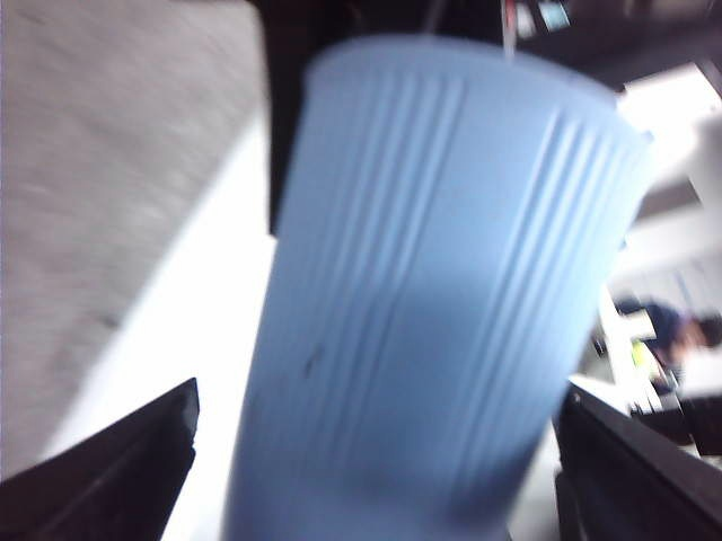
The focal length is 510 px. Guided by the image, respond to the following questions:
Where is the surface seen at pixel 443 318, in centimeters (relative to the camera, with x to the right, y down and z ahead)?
(1.1, 0.8, 8.5)

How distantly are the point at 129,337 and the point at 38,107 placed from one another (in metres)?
0.12

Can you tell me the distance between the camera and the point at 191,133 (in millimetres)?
338

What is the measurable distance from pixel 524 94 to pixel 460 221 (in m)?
0.02

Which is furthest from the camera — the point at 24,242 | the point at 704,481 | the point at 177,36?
the point at 177,36

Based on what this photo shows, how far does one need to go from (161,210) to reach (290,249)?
0.23 metres

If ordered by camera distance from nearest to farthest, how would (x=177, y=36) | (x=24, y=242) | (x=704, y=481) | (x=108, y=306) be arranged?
(x=704, y=481)
(x=24, y=242)
(x=108, y=306)
(x=177, y=36)

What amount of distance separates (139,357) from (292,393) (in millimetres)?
192

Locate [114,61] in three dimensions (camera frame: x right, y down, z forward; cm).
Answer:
(-15.3, -12.2, 30.1)

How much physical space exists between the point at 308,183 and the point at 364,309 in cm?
2.5

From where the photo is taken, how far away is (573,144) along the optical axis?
0.08 metres

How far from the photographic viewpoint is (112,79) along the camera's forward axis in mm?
295

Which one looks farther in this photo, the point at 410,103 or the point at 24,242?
the point at 24,242

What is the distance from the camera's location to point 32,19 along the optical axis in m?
0.26

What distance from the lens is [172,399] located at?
112mm

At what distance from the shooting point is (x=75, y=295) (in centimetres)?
23.7

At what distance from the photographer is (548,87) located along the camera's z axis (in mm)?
78

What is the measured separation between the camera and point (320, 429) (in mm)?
90

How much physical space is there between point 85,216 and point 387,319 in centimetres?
22.5

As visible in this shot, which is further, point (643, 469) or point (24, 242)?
point (24, 242)

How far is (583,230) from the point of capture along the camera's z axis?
87 mm

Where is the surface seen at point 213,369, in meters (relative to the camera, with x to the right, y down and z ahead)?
(-0.092, 0.057, 0.292)

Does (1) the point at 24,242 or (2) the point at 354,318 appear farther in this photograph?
(1) the point at 24,242
